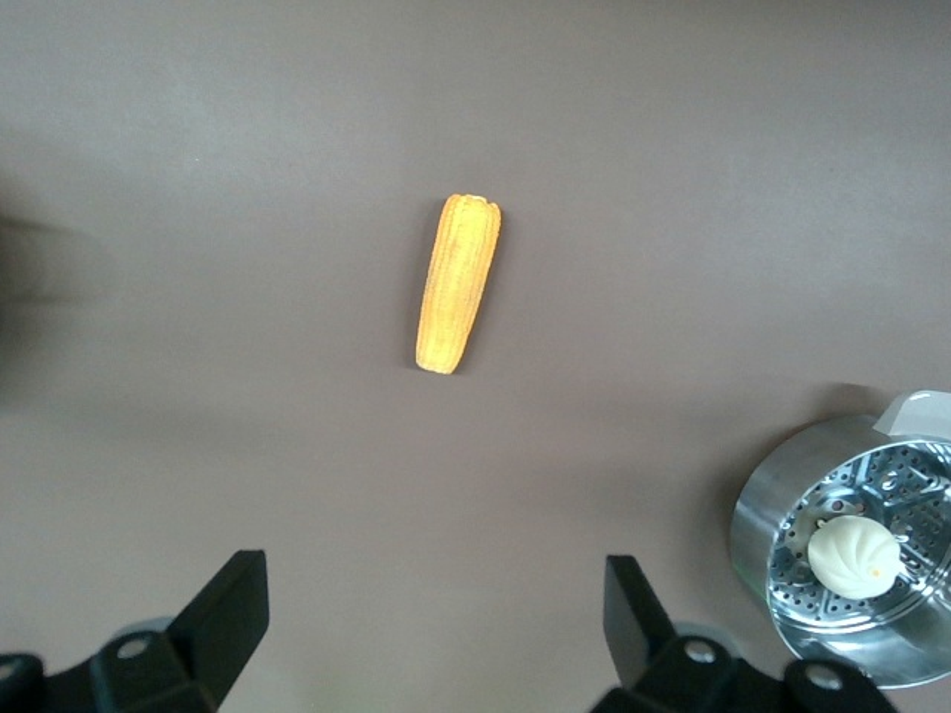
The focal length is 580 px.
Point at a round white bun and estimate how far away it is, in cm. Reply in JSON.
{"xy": [853, 556], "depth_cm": 53.5}
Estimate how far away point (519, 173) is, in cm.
50.5
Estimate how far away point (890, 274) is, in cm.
52.5
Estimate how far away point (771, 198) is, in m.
0.510
